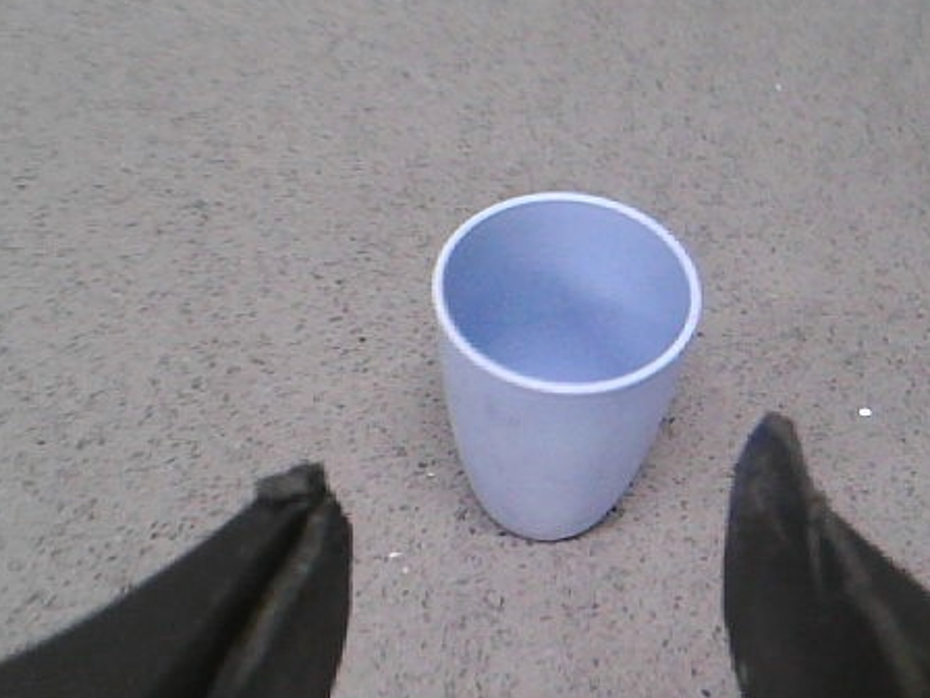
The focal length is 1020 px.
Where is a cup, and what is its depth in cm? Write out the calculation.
Position in the image: (563, 293)
Edge pixels: (554, 194), (594, 522)
Span in pixels = √((594 − 554)² + (522 − 194)²) = 330 px
Actual span ≈ 11.2 cm
Distance = focal length × actual span ÷ span in pixels = 1020 × 11.2 ÷ 330 = 34.6 cm
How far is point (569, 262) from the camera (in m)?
0.34
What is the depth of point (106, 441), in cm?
37.5
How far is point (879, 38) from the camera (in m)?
0.59
